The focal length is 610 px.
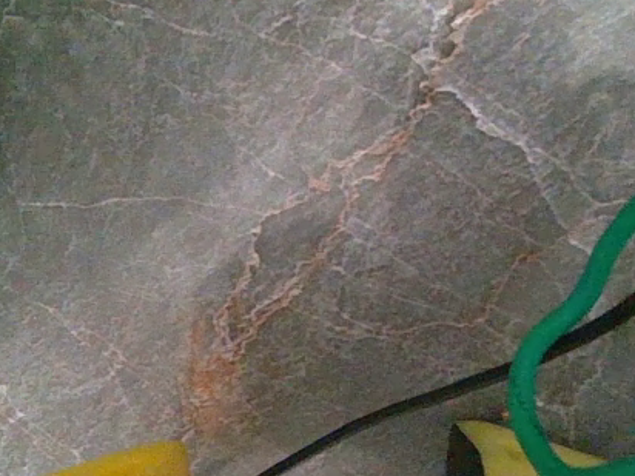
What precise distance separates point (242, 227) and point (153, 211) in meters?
0.01

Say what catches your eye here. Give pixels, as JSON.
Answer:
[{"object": "black strand", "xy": [344, 432]}]

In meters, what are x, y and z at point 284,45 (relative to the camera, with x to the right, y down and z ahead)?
(-0.005, -0.028, 0.086)

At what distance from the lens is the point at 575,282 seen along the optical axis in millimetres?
85

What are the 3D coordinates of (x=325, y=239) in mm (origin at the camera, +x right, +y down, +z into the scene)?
(1, 0, 91)

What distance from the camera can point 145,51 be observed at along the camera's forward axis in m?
0.09

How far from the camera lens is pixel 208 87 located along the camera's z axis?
3.53 inches

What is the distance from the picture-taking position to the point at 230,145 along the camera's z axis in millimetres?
91

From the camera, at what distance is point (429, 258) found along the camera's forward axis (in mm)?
89

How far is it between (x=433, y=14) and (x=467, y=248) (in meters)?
0.03

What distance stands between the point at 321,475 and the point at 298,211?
0.145 feet

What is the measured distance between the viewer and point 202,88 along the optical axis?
9.0 centimetres

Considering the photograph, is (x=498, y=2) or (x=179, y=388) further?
(x=179, y=388)

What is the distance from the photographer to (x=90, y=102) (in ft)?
0.31

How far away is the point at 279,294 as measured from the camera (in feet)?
0.31

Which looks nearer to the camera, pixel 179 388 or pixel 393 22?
pixel 393 22
